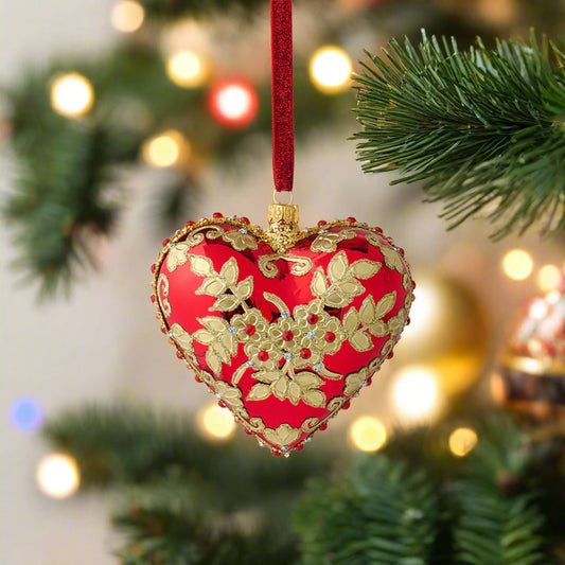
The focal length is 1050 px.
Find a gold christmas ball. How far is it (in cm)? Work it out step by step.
Pixel: (445, 332)
Endpoints: (431, 272), (459, 392)
Apparent size = sqrt((459 - 431)**2 + (392 - 272)**2) = 123 px
True size ~ 7.1 cm
Distance = focal length * true size / apparent size = 1050 * 7.1 / 123 = 60.6 cm
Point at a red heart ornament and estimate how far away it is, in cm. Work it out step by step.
Pixel: (282, 315)
Endpoints: (153, 298), (401, 332)
Apparent size = sqrt((401 - 153)**2 + (332 - 298)**2) = 250 px
True size ~ 10.2 cm
Distance = focal length * true size / apparent size = 1050 * 10.2 / 250 = 42.8 cm
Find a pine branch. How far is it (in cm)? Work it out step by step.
Pixel: (176, 454)
Endpoints: (45, 430), (322, 473)
Apparent size = sqrt((322 - 45)**2 + (473 - 430)**2) = 280 px
True size ~ 17.9 cm
Distance = focal length * true size / apparent size = 1050 * 17.9 / 280 = 67.1 cm
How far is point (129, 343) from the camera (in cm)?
79.0
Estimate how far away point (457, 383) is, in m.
0.610
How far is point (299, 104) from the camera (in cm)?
62.2
